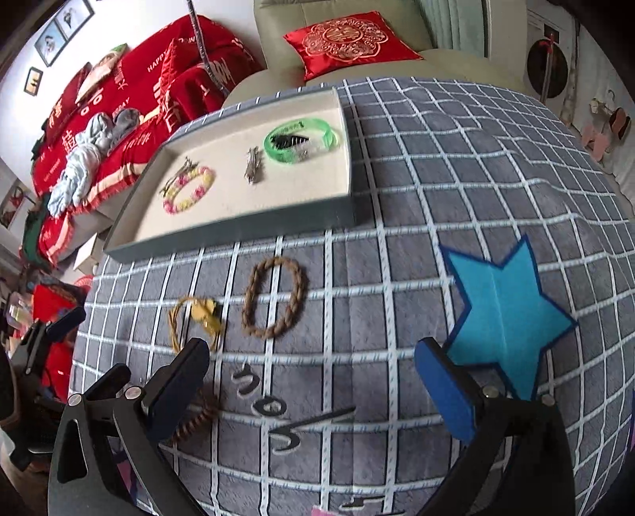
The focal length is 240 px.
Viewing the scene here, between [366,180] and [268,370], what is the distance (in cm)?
16.9

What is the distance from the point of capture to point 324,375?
13.8cm

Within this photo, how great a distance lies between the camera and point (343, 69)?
566 millimetres

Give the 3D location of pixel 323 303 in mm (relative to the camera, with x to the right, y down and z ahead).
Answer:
(8, 21, 159)

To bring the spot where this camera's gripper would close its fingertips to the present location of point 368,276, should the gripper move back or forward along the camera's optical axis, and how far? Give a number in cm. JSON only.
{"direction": "forward", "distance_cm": 3.0}

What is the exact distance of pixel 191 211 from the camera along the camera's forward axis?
0.238 meters

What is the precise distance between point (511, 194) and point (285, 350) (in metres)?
0.229

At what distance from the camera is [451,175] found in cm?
18.0

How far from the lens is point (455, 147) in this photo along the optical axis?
19.4cm

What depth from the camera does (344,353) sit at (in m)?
0.141

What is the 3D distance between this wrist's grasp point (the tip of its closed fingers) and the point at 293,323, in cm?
3.1

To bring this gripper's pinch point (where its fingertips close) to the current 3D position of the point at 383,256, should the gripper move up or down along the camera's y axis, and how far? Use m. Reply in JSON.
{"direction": "up", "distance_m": 0.047}

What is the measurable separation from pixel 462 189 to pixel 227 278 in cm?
21.1

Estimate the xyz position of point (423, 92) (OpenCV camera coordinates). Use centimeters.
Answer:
(16.3, -25.8, 25.5)

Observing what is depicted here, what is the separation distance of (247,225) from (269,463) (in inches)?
6.61

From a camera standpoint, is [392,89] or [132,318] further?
[392,89]

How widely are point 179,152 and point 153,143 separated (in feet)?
2.313

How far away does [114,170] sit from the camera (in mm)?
811

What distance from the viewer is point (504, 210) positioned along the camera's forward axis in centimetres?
15.2

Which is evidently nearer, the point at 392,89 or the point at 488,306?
the point at 488,306

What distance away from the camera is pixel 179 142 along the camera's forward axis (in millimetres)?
307

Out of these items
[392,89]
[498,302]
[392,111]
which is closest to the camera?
[498,302]

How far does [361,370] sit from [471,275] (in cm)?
9.6

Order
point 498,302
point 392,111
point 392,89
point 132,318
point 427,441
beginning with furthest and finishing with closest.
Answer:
1. point 392,89
2. point 392,111
3. point 132,318
4. point 498,302
5. point 427,441

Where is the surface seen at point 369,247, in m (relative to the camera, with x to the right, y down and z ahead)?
(0.041, -0.017, 0.169)

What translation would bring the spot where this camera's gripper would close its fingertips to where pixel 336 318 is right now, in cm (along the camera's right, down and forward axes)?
(1.5, -0.7, 2.3)
